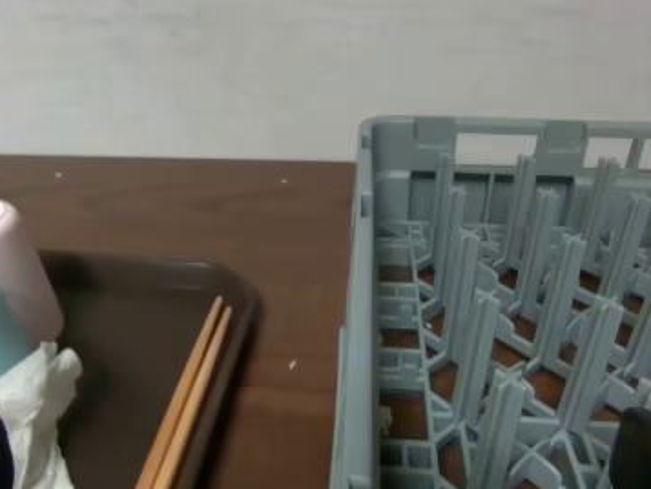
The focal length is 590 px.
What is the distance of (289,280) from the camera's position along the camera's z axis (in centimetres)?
42.5

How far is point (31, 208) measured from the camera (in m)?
0.518

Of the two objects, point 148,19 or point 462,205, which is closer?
point 462,205

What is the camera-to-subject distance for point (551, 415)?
0.981 feet

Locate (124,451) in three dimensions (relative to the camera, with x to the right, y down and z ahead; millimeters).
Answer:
(-100, 103, 291)

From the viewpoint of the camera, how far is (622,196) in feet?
1.304

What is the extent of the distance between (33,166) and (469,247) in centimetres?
48.1

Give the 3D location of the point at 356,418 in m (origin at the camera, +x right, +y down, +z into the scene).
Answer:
(0.010, 0.054, 0.183)

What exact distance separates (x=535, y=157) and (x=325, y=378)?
0.210 metres

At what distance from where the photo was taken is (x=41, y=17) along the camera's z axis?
552mm

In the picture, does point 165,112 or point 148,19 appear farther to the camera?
point 165,112

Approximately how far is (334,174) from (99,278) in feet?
0.833

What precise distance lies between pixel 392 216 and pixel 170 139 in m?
0.273

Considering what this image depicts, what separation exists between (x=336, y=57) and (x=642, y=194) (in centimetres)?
30.4

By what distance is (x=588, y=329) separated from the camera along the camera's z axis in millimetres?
266

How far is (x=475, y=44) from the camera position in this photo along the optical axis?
21.44 inches

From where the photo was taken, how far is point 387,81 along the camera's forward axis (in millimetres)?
566

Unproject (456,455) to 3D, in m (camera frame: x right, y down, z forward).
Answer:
(0.063, 0.101, 0.284)

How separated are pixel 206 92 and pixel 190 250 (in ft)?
0.645

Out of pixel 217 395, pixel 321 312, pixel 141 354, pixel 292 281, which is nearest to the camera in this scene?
pixel 217 395

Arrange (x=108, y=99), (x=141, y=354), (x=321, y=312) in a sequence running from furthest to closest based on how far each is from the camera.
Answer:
(x=108, y=99), (x=321, y=312), (x=141, y=354)

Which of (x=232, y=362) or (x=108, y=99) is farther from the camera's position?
(x=108, y=99)

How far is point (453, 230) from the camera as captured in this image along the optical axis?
1.221ft
